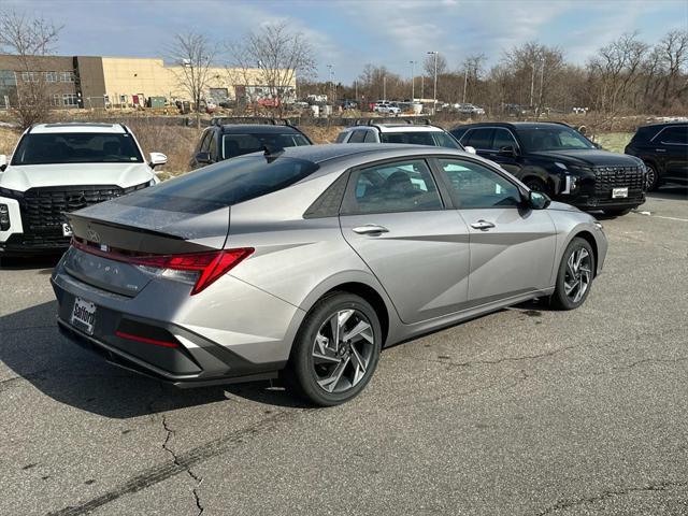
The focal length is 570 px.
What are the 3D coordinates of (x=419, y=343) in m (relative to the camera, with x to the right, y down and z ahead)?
(0.62, 0.70, 4.70)

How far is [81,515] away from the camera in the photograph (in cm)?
256

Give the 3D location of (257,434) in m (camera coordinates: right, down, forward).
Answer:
(-0.49, 1.01, 3.27)

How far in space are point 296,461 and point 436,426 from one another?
88cm

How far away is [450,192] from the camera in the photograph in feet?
14.3

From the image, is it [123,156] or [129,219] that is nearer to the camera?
[129,219]

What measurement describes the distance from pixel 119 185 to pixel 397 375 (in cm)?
451

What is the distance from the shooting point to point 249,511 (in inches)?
103

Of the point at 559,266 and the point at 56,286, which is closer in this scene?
the point at 56,286

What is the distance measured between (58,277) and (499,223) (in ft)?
10.6

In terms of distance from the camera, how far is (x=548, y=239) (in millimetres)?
5020

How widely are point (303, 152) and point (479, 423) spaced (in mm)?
2210

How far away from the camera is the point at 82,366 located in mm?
4152

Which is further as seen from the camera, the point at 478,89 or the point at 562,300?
the point at 478,89

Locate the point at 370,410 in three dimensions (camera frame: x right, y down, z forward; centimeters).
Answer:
(16, 95, 357)

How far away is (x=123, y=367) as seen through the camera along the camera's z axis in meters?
3.21

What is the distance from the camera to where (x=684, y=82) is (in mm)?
62906

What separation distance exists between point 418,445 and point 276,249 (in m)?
1.34

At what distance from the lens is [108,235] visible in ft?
10.9

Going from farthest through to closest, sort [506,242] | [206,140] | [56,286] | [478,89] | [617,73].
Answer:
1. [478,89]
2. [617,73]
3. [206,140]
4. [506,242]
5. [56,286]

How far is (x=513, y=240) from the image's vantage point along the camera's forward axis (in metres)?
4.66

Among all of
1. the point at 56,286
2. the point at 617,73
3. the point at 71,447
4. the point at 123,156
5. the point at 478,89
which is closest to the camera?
the point at 71,447

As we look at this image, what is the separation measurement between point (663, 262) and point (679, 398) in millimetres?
4338
